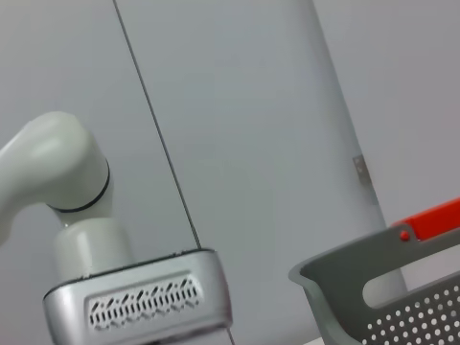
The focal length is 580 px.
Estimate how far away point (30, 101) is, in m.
0.78
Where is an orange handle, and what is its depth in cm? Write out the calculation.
Pixel: (435, 221)
Endpoints: (428, 210), (437, 235)
Span in pixels = √((437 - 428)² + (235 - 210)²) = 27 px
True span ≈ 2.4 cm
Distance from the camera = focal length · true span / span in pixels = 580 · 2.4 / 27 = 51.6 cm
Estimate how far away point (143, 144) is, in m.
0.81
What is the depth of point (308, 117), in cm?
83.6
